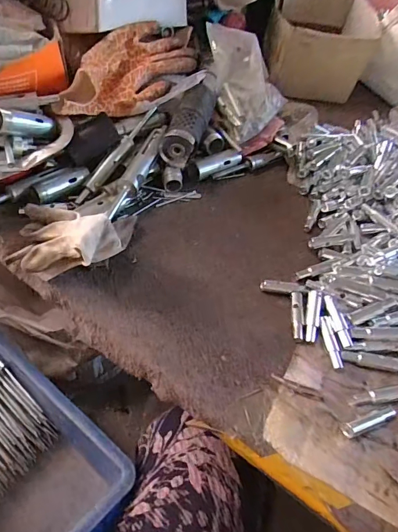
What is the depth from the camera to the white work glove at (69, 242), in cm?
38.6
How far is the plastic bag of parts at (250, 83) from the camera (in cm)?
50.6
